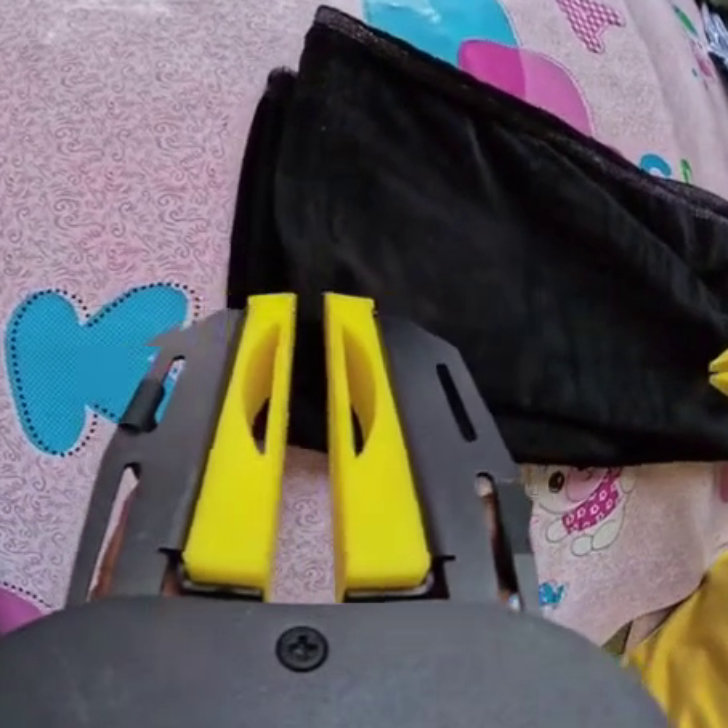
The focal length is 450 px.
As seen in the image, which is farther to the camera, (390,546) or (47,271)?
(47,271)

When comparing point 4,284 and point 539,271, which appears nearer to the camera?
point 4,284

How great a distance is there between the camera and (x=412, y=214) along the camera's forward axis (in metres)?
0.253

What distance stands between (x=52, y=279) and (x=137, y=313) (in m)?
0.049

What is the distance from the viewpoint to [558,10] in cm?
34.1

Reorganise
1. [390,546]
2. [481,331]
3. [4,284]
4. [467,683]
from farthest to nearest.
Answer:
[481,331] > [4,284] > [390,546] > [467,683]

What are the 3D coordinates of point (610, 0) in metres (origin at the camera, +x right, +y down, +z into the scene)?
(0.309, -0.401, 0.379)

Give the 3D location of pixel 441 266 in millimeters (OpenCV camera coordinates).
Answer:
(46, -56, 261)

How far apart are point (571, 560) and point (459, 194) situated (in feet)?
0.975

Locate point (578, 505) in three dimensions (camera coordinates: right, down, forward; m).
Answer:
(0.173, 0.114, 0.338)

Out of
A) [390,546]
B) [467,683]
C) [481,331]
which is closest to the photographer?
[467,683]

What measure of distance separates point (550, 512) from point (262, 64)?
14.51 inches

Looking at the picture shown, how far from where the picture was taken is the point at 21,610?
0.180 metres

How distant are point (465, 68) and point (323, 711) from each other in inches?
14.28

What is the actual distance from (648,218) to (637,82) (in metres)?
0.195

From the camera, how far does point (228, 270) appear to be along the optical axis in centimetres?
22.5

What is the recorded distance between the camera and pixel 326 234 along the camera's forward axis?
0.760ft

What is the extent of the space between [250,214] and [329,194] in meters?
0.044

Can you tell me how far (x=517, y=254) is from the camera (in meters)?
0.283

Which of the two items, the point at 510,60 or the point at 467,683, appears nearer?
the point at 467,683

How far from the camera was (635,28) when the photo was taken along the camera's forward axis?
1.291 feet

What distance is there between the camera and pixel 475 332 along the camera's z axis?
270 millimetres

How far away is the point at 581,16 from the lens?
356 millimetres
